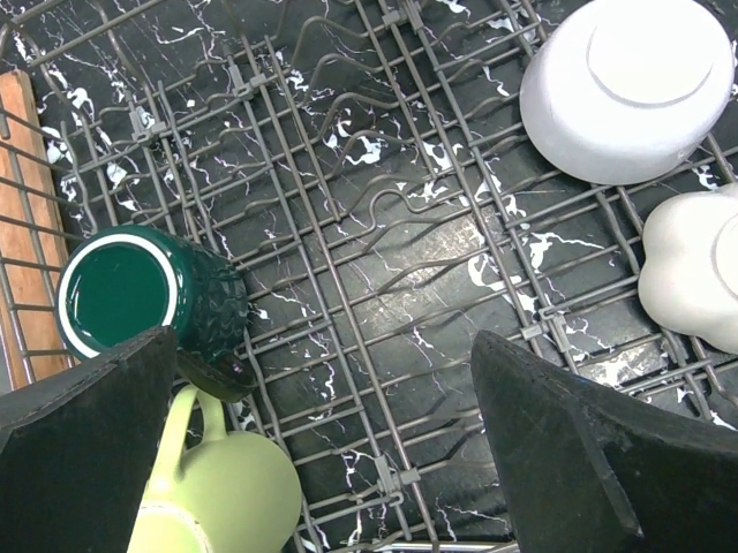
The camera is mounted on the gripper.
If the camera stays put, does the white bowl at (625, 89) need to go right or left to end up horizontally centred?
left

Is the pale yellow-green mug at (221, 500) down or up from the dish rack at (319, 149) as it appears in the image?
down

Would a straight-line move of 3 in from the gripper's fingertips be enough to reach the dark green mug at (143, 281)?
no

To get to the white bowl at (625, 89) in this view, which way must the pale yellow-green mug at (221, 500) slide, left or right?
right

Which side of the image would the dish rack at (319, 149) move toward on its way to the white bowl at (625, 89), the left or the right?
right

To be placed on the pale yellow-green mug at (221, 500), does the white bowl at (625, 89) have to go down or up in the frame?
down

